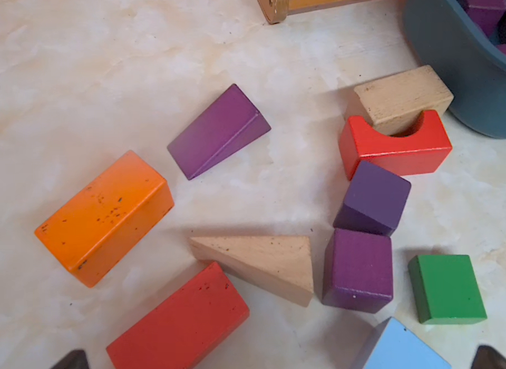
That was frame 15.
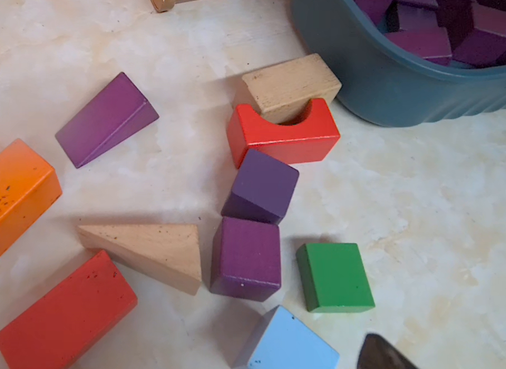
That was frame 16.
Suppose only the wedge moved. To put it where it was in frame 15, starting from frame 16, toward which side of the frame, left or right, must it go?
right
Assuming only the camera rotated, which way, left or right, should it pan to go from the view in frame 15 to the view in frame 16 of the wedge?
right
